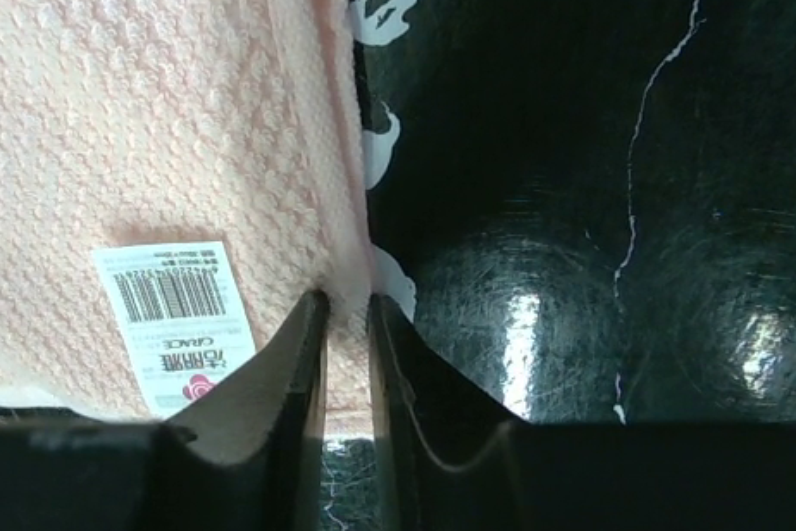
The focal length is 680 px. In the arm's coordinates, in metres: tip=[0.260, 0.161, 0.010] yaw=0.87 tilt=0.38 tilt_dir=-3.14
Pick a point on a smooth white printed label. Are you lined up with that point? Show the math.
Smooth white printed label: at (173, 293)
Spot straight below the gripper: (347, 308)
Offset right in the picture ≈ -0.043 m
Offset up in the picture ≈ -0.005 m (measured in the arm's xy plane; from this camera angle, the point appears above the landing spot)
Picture right, in the arm's axes = (cos(yaw), sin(yaw)) = (cos(0.87), sin(0.87)) = (0.645, 0.764)
Picture up, in the arm's axes = (-sin(yaw), cos(yaw)) = (-0.764, 0.645)
Move = offset right * picture right + offset up * picture up = -0.043 * (0.645, 0.764) + (-0.005) * (-0.764, 0.645) = (-0.024, -0.036) m
Target = tip + move = (0.260, 0.161) + (-0.024, -0.036) = (0.236, 0.125) m
Length of the move = sqrt((-0.024)^2 + (-0.036)^2) = 0.043 m
Lined up (within 0.02 m)? 0.043 >= 0.02, so no
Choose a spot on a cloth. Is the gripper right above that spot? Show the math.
Cloth: at (74, 43)
Spot straight below the gripper: (347, 308)
Offset right in the picture ≈ -0.052 m
Offset up in the picture ≈ 0.057 m
Picture right, in the arm's axes = (cos(yaw), sin(yaw)) = (cos(0.87), sin(0.87)) = (0.645, 0.764)
Picture up, in the arm's axes = (-sin(yaw), cos(yaw)) = (-0.764, 0.645)
Move = offset right * picture right + offset up * picture up = -0.052 * (0.645, 0.764) + 0.057 * (-0.764, 0.645) = (-0.077, -0.003) m
Target = tip + move = (0.260, 0.161) + (-0.077, -0.003) = (0.183, 0.158) m
Length of the move = sqrt((-0.077)^2 + (-0.003)^2) = 0.077 m
Lined up (within 0.02 m)? 0.077 >= 0.02, so no
